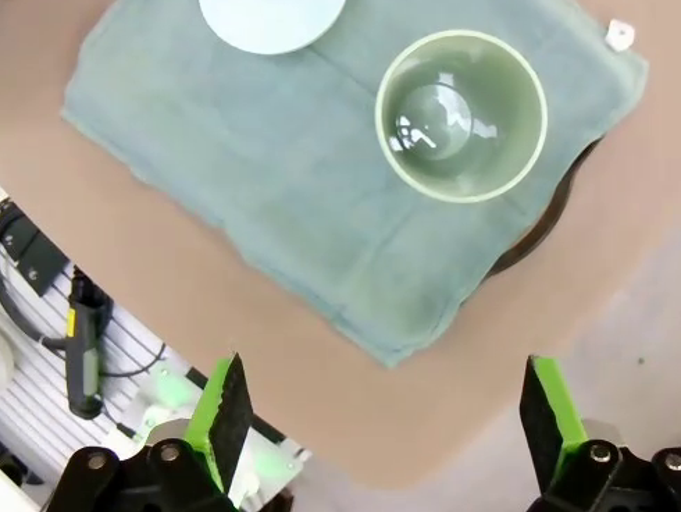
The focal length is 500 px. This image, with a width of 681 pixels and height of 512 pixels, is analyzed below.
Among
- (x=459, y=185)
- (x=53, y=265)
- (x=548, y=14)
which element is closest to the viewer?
(x=459, y=185)

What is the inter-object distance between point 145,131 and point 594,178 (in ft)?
1.286

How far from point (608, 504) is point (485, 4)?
1.232 feet

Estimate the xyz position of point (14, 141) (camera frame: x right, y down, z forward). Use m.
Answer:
(-0.341, -0.116, 0.440)

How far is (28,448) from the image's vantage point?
0.714 meters

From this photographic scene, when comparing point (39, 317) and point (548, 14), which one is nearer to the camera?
point (548, 14)

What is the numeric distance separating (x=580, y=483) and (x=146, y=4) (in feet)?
1.451

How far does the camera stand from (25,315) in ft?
2.130

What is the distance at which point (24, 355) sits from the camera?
26.21 inches

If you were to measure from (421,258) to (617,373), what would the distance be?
1224 millimetres

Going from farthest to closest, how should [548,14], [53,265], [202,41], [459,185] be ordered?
1. [53,265]
2. [202,41]
3. [548,14]
4. [459,185]

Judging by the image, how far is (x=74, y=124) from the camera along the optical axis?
1.402 ft

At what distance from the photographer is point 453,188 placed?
0.869 ft

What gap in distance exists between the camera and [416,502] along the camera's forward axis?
1522 mm

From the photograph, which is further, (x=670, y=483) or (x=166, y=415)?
(x=166, y=415)

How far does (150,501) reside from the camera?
9.3 cm

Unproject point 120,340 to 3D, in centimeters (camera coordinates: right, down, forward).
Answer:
(-30.4, 11.6, 64.5)

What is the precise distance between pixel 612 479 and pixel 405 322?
0.338 m

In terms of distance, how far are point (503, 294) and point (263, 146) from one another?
0.798 ft

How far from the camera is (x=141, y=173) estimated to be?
17.03 inches

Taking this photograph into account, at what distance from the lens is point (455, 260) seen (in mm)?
413

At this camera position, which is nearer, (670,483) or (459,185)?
(670,483)

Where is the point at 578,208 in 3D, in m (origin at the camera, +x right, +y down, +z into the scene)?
(0.207, -0.041, 0.404)
